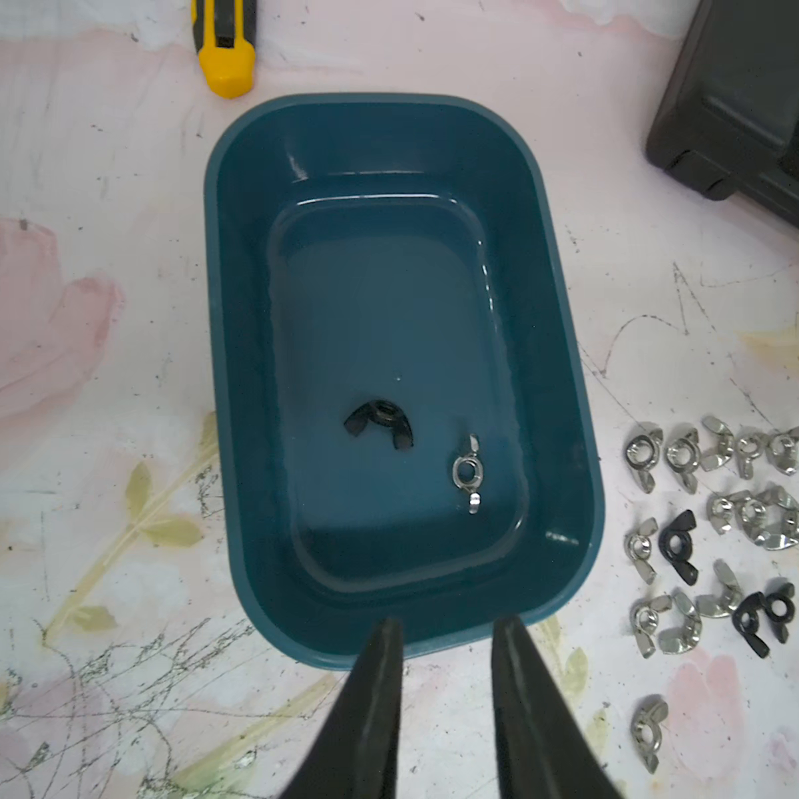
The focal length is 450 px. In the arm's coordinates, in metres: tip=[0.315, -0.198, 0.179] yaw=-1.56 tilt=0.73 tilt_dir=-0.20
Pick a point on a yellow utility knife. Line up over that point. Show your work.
Yellow utility knife: at (214, 42)
Where the gripper would land: (394, 561)
Error right in the picture: about -0.117 m
Error up in the picture: about 0.280 m
Picture right, in the arm's axes = (cos(yaw), sin(yaw)) = (cos(-1.56), sin(-1.56)) = (0.011, -1.000)
Picture up, in the arm's axes = (-sin(yaw), cos(yaw)) = (1.000, 0.011)
Move = error right * picture right + error up * picture up = -0.117 * (0.011, -1.000) + 0.280 * (1.000, 0.011) = (0.279, 0.120) m
New position = tip + move = (0.315, -0.198) + (0.279, 0.120) = (0.594, -0.078) m
Distance to move = sqrt(0.279^2 + 0.120^2) = 0.304 m
Lined up before moving (within 0.02 m)? 0.304 >= 0.02, so no
